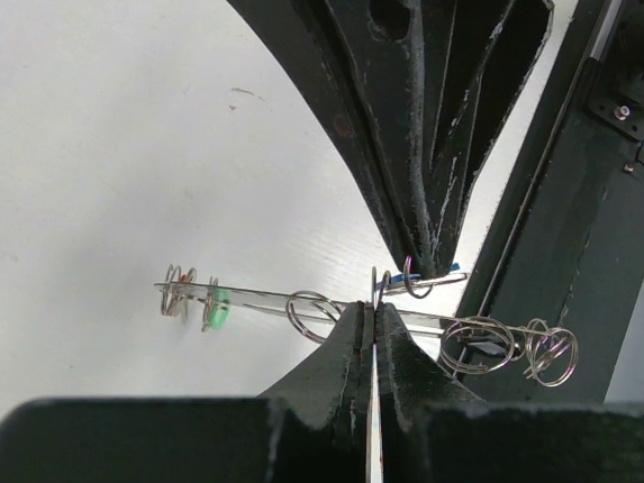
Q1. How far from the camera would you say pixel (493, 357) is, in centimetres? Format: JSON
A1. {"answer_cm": 38.6}

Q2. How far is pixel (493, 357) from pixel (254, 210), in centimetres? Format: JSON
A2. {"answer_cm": 22.6}

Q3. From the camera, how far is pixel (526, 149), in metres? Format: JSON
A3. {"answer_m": 0.428}

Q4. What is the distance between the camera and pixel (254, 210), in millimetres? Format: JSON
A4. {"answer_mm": 382}

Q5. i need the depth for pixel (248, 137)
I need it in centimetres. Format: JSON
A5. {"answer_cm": 39.3}

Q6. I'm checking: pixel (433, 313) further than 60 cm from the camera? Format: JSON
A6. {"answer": false}

